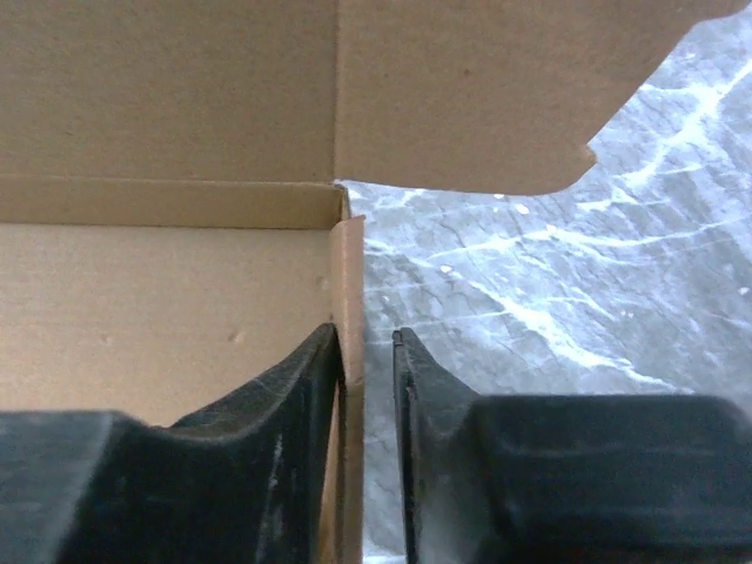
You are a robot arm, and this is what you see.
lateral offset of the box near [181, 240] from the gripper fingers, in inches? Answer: 3.0 in to the left
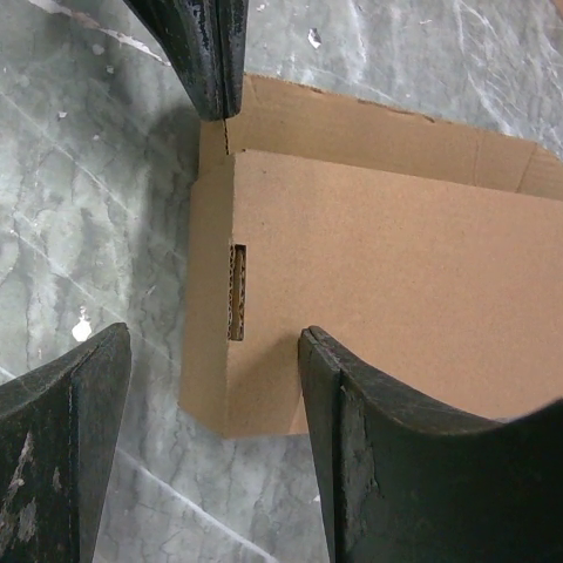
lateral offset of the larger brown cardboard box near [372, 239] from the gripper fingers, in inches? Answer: 2.0 in to the right
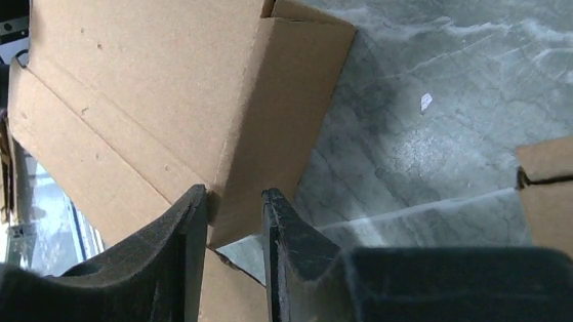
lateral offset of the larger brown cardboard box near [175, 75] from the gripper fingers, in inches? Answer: 1.0 in to the left
